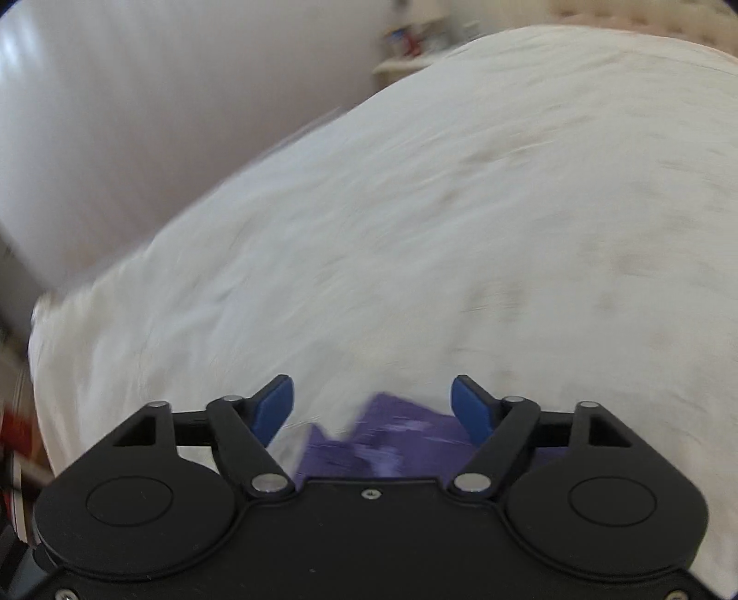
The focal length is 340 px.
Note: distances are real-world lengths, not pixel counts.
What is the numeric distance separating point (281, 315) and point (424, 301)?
0.149 metres

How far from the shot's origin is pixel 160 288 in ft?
1.341

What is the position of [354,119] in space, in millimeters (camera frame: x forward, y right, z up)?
(648, -44, 396)

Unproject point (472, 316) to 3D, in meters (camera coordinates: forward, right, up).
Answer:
(0.288, 0.084, -0.008)

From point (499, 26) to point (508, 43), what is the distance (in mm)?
472

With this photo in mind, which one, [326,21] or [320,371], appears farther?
[326,21]

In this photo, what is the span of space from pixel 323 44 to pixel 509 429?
1556 mm

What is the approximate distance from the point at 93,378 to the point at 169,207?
1038 mm

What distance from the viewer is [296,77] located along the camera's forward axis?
114.9 cm

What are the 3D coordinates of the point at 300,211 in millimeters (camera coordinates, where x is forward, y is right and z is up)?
(461, -105, 134)

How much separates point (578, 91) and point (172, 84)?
48.52 inches

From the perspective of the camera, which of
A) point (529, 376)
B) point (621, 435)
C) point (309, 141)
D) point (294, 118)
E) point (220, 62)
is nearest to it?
point (621, 435)

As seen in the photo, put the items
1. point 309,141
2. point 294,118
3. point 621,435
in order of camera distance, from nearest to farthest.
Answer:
point 621,435 → point 309,141 → point 294,118

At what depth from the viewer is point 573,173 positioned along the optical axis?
1.235 feet

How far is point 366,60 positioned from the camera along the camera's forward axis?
128.1 centimetres

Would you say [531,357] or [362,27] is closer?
[531,357]

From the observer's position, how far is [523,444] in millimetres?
71

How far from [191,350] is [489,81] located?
80.2 centimetres

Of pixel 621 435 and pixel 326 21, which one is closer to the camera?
pixel 621 435

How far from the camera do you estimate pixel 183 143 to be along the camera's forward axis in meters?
1.022

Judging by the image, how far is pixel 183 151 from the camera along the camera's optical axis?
1.038 metres

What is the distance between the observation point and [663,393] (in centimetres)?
18.8

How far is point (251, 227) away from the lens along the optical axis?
46.5 centimetres
